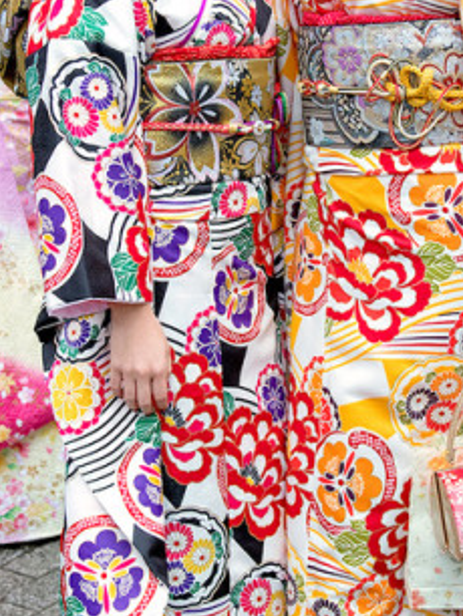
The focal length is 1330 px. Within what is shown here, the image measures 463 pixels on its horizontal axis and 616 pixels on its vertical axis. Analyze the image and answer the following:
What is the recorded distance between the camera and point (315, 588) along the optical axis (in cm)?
238

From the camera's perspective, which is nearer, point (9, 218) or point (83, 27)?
point (83, 27)

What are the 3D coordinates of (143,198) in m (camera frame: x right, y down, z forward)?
(-0.14, -0.18, 2.14)

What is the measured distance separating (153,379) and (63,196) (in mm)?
330

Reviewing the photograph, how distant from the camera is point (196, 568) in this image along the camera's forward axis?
233cm

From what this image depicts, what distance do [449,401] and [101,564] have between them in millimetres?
643

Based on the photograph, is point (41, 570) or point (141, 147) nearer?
point (141, 147)

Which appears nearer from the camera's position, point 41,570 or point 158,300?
point 158,300

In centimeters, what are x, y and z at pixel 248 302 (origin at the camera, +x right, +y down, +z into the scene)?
(3, -1, 234)

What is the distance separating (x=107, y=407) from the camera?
222cm

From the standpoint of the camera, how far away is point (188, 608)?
234cm

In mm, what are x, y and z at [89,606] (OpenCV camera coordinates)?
(-228, 483, 2207)

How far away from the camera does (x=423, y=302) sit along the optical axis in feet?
7.37

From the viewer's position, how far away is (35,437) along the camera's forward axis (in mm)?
3700

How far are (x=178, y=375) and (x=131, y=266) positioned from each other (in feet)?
0.82

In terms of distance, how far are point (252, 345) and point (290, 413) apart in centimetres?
16

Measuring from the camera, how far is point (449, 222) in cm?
222

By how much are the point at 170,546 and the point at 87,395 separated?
0.31 m

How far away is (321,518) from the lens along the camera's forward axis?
235cm

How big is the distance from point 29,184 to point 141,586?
1.67 meters

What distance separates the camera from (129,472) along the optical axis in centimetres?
222
